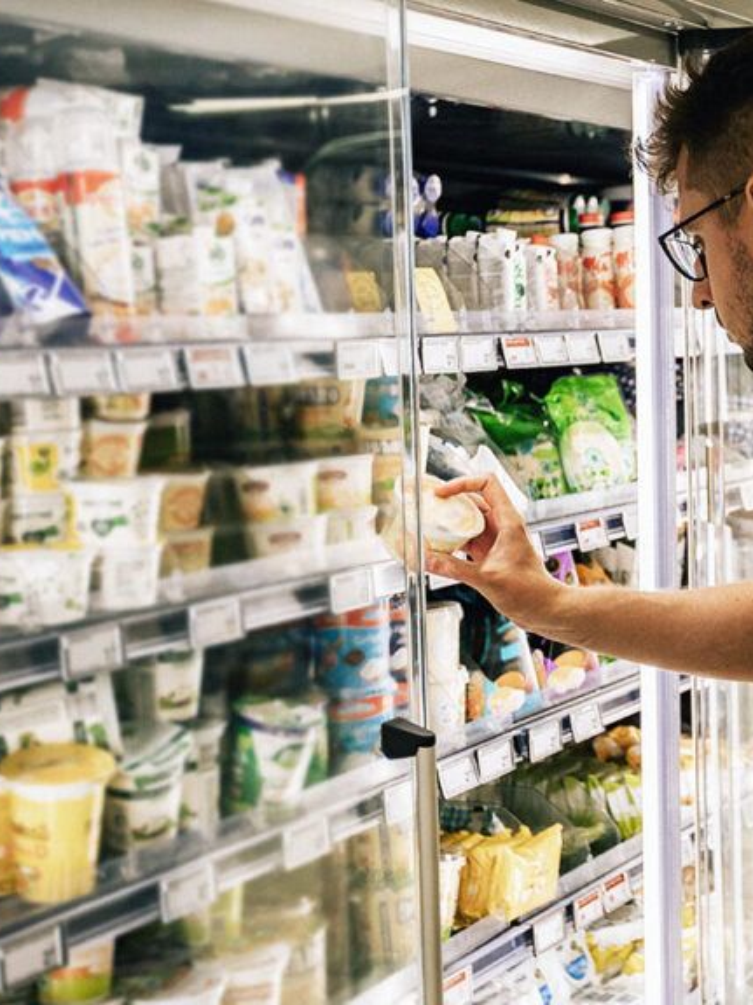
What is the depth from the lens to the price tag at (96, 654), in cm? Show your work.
Opposite edges: (59, 658), (124, 644)
Actual size parallel to the image plane ≈ 5.8 cm
Apparent size = sqrt((124 - 59)^2 + (658 - 644)^2) = 66 px
Focal length ≈ 1670 px
Depth = focal length * actual size / apparent size = 1670 * 5.8 / 66 = 146.8 cm
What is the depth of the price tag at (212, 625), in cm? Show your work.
Opposite edges: (187, 622), (244, 622)
Actual size parallel to the image plane ≈ 5.4 cm
Apparent size = 244 - 187 = 57 px
Depth = focal length * actual size / apparent size = 1670 * 5.4 / 57 = 158.2 cm
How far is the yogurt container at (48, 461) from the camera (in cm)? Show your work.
Opposite edges: (7, 461), (80, 461)
Actual size parallel to the image plane ≈ 6.6 cm
Apparent size = 80 - 7 = 73 px
Depth = focal length * actual size / apparent size = 1670 * 6.6 / 73 = 151.0 cm
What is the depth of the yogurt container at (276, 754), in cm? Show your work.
Opposite edges: (257, 695), (257, 808)
Actual size parallel to the image plane ≈ 11.7 cm
Apparent size = 808 - 695 = 113 px
Depth = focal length * actual size / apparent size = 1670 * 11.7 / 113 = 172.9 cm
